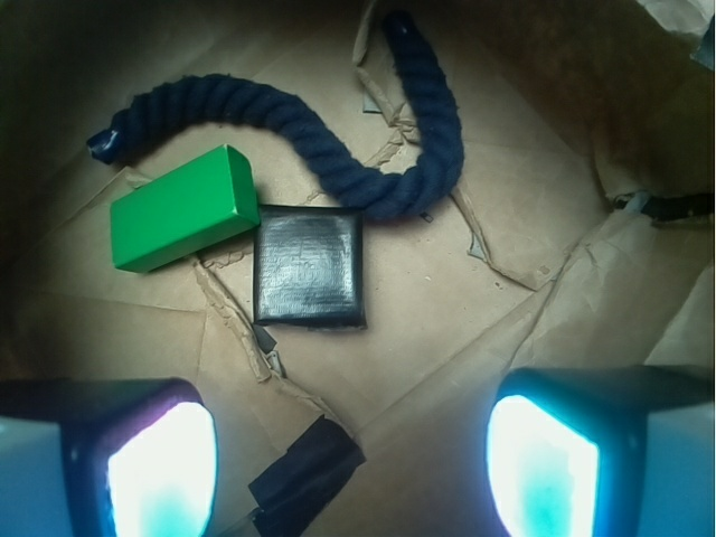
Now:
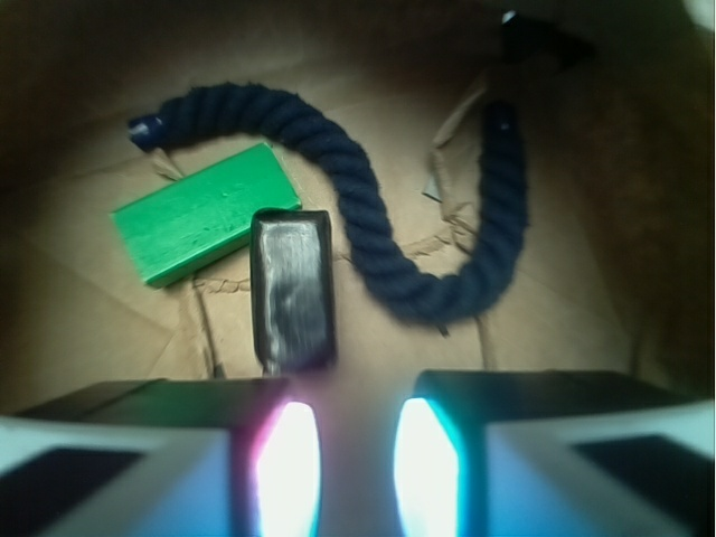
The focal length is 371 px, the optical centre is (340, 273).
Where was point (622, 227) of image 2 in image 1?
[542, 69]
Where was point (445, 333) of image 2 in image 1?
[428, 218]
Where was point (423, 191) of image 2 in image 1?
[363, 110]
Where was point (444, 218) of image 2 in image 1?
[390, 125]
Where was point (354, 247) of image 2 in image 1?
[321, 177]
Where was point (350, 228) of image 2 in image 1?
[313, 162]
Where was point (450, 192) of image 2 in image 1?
[385, 100]
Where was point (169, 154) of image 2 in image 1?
[136, 167]
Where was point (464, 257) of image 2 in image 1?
[419, 150]
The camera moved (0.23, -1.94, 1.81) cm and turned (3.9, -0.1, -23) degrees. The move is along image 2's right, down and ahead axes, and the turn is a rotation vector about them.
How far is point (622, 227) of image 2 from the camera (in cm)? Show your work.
In image 1: (542, 69)
Lens distortion: too large to triangulate
Depth: about 14.0 cm
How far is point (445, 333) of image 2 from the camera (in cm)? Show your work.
In image 1: (428, 218)
Lens distortion: small
Corrected for the turn = (428, 218) rotated by (-3.9, 0.1, 23) degrees = (438, 282)
Shift in y = 282 - 333 = -51 px
Pixels from centre = 282 - 273 = 9 px
Depth = (focal length * move down - pixels from centre * move ahead) / shift = (371 * (-1.94) - 9 * 1.81) / (-51) = (-719.74 - 16.29) / (-51) = -736.03 / (-51) = 14.4 cm
